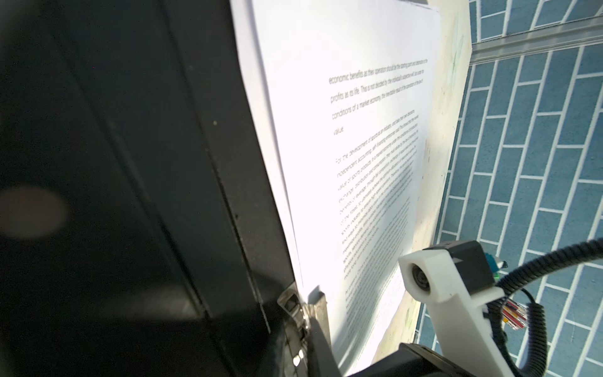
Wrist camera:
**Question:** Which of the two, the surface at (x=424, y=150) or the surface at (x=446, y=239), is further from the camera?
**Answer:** the surface at (x=446, y=239)

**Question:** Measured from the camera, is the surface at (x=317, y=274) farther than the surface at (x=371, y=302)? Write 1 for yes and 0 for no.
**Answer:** 0

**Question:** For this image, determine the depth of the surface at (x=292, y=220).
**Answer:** about 87 millimetres

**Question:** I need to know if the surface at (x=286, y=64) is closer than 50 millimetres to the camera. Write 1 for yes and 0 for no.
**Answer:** 0

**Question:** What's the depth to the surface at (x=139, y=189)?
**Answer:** about 46 millimetres

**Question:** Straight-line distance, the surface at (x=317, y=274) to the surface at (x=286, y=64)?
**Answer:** about 88 millimetres

